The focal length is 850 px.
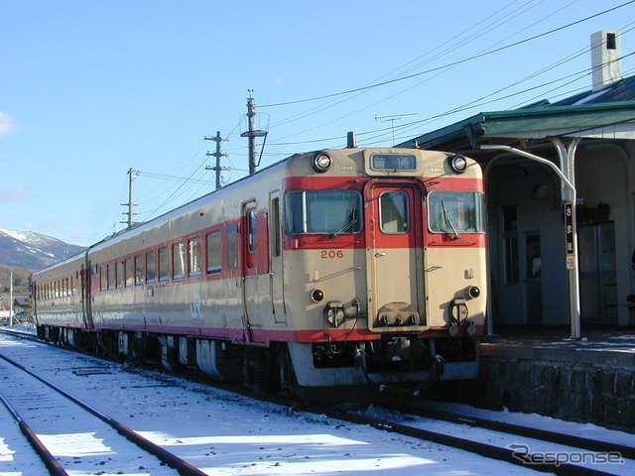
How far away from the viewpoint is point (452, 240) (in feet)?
34.7

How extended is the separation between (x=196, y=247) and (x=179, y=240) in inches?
42.3

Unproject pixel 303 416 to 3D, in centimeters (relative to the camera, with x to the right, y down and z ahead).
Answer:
(-18, 220, 1049)

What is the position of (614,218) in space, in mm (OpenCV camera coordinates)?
(5282, -344, 15125)

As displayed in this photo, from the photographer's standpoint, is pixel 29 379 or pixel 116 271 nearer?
pixel 29 379

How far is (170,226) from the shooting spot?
15.6m

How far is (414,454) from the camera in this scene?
7809 millimetres

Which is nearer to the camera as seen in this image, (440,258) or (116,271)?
(440,258)

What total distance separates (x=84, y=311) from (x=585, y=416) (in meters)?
18.3

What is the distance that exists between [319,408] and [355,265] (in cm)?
190

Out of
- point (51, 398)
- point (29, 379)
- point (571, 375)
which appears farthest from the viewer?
point (29, 379)

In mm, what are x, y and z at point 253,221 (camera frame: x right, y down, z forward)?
(-853, -218, 11336)

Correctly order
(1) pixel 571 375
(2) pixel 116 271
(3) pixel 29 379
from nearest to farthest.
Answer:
(1) pixel 571 375, (3) pixel 29 379, (2) pixel 116 271

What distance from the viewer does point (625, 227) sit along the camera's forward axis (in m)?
14.8

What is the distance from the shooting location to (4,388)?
15.4m

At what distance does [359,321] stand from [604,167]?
7.30 meters

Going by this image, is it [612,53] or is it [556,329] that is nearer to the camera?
[556,329]

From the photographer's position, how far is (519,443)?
818cm

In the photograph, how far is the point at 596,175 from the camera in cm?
1534

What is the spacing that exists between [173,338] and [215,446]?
26.7 ft

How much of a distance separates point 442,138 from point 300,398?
5.21m

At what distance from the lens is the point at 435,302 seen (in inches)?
408

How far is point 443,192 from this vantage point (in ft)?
34.9
